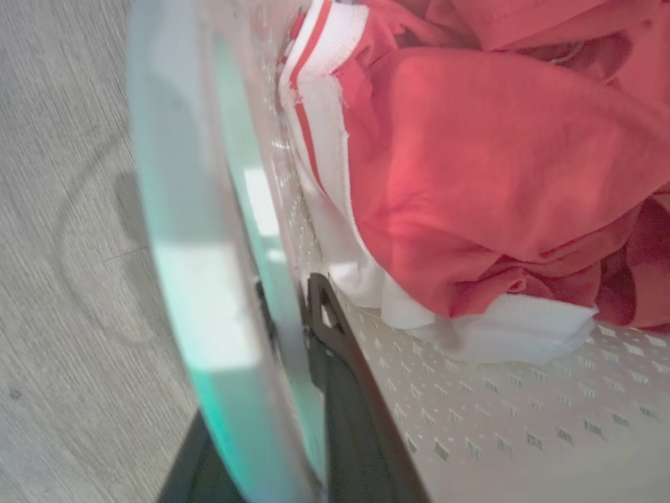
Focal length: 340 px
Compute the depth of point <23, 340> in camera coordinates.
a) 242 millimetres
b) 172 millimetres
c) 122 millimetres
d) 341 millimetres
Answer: a
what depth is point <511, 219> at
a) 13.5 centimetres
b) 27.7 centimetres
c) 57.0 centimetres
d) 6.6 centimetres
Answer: a
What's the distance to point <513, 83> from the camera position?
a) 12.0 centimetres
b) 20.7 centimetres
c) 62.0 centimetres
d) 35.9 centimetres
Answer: a
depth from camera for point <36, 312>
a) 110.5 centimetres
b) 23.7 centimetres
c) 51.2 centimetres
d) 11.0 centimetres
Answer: b
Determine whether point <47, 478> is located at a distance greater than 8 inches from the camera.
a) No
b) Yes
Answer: b
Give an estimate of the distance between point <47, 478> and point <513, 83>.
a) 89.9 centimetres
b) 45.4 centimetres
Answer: b
